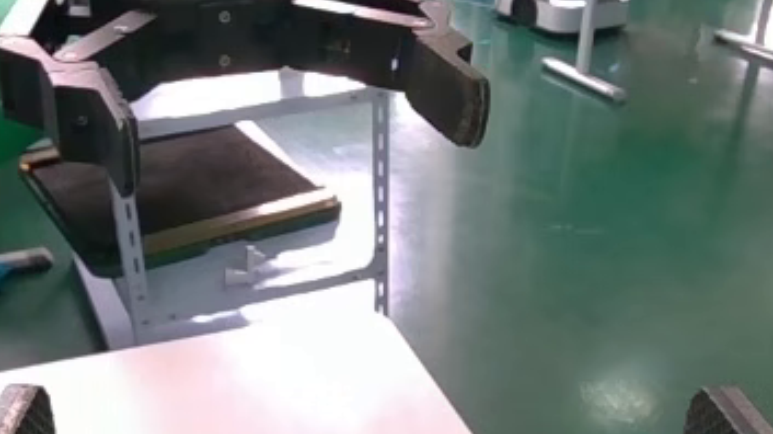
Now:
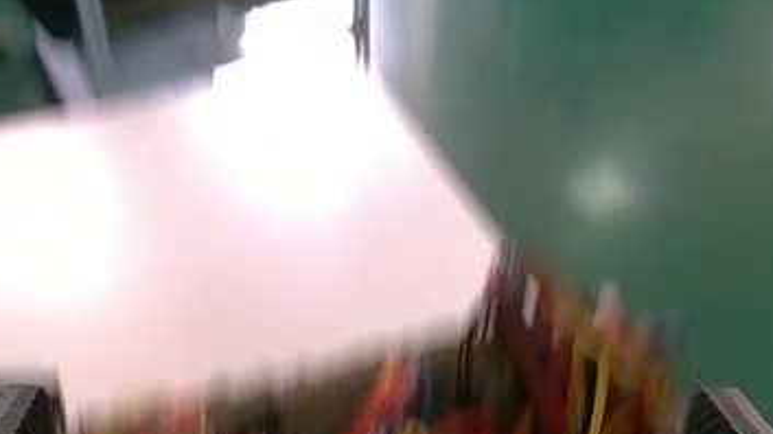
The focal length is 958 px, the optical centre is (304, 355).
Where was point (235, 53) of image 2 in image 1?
[264, 290]
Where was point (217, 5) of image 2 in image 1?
[248, 243]
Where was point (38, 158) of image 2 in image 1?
[76, 387]
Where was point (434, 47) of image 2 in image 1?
[450, 271]
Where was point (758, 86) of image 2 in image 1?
[760, 314]
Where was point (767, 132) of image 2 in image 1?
[771, 358]
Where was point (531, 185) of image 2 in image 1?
[544, 406]
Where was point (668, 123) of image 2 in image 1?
[675, 348]
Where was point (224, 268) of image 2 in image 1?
out of view
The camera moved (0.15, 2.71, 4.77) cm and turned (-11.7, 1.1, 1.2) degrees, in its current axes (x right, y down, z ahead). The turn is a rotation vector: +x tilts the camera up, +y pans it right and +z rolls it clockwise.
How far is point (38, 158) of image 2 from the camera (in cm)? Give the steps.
Match in image 1: (76, 387)
Lens distortion: small
Corrected for the turn = (76, 387) rotated by (11.7, -1.1, -1.2) degrees = (52, 195)
Shift in y = 195 − 158 = 37 px
Pixels from centre = 195 − 355 = -160 px
Depth = (focal length × move down − pixels from centre × move ahead) / shift = (958 × 2.71 − (-160) × 4.77) / 37 = (2596.18 − (-763.2)) / 37 = 3359.38 / 37 = 90.8 cm
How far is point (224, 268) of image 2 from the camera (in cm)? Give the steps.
Match in image 1: out of view, so can't triangulate
Estimated depth ≈ 79.0 cm
